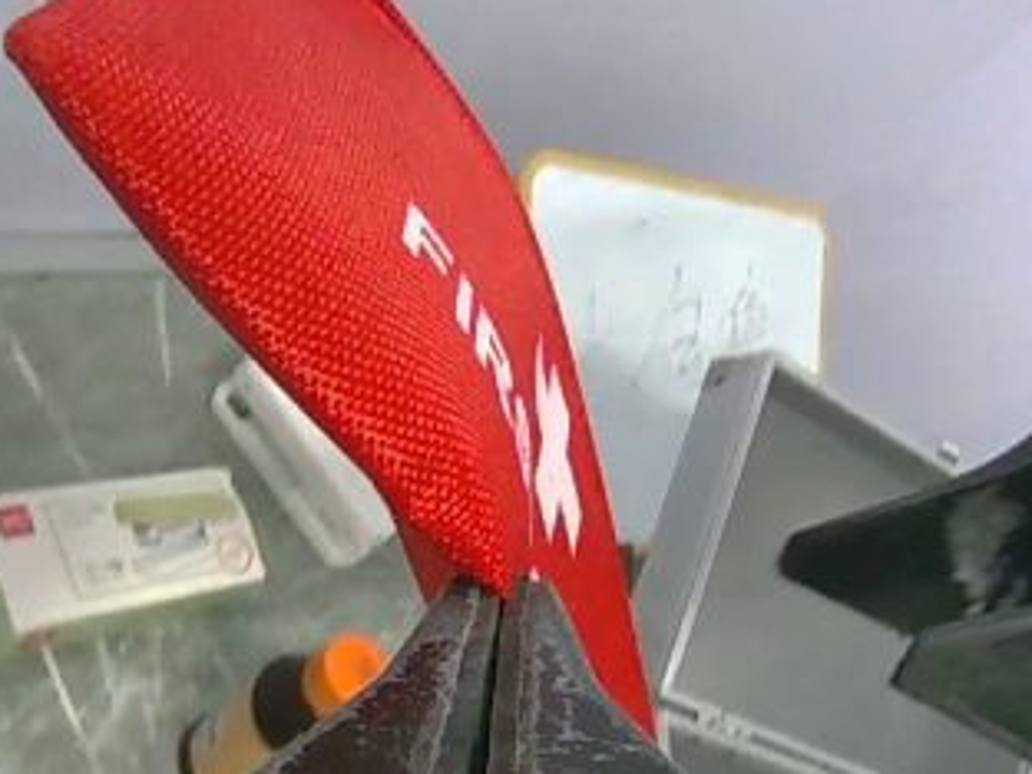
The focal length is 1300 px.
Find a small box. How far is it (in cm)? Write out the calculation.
Location: (51, 563)
Edge pixels: (85, 483), (121, 620)
Size in the image = sqrt((121 - 85)^2 + (620 - 483)^2) = 142 px
True size ≈ 5.6 cm
Distance = focal length * true size / size in the image = 1300 * 5.6 / 142 = 51.3 cm
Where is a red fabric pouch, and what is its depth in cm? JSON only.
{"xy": [226, 67], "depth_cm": 13.4}
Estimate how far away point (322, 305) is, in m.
0.128
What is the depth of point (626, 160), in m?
0.831
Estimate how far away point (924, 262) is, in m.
0.944
